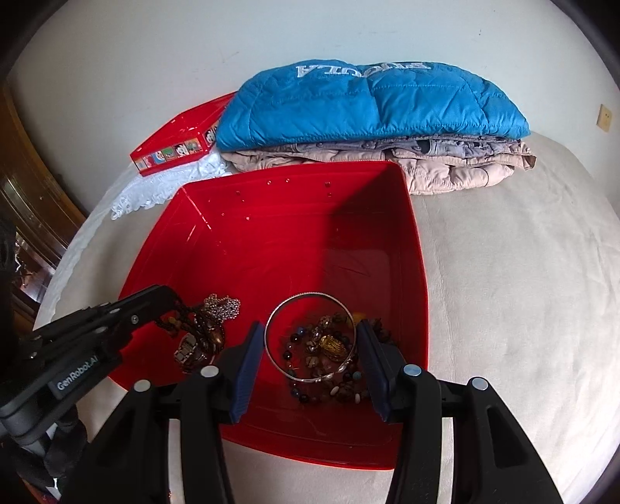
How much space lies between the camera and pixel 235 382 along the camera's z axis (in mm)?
74

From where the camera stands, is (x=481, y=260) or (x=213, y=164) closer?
(x=481, y=260)

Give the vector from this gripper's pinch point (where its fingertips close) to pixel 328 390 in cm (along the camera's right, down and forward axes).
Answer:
(1.3, 5.8, 3.1)

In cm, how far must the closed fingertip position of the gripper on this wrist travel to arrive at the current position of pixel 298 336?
6.3

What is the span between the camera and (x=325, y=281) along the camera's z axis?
21.8cm

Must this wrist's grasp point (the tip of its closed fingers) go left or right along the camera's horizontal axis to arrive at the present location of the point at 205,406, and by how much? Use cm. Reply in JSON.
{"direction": "left", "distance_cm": 3.3}

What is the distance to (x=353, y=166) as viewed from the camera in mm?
208

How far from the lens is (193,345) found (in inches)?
7.29

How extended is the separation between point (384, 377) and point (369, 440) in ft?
0.34

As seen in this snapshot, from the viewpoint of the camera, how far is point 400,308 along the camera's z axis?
0.18 m

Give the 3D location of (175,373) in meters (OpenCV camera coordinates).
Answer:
(-0.131, 0.106, 0.188)

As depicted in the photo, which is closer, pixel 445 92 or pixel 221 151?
pixel 445 92

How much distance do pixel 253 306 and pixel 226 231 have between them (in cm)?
11.7

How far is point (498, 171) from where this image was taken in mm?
227

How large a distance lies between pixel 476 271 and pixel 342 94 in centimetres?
26.5

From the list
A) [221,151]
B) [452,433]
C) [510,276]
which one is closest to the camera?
[452,433]

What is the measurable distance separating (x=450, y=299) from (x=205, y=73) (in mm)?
701

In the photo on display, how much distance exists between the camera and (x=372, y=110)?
0.801 feet

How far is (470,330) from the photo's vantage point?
0.16 meters

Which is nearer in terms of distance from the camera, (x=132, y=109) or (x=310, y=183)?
(x=310, y=183)

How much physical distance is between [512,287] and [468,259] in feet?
0.19

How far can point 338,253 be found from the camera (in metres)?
0.23

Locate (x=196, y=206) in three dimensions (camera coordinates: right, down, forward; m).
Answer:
(-0.144, -0.074, 0.274)

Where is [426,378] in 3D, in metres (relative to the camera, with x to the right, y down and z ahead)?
(0.040, 0.039, 0.068)

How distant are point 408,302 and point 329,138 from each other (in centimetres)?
22.7

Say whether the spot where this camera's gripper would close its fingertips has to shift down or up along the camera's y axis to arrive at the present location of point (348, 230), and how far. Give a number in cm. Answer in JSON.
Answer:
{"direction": "up", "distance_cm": 7.2}

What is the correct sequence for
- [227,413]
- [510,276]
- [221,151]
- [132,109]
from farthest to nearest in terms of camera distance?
[132,109] → [221,151] → [510,276] → [227,413]
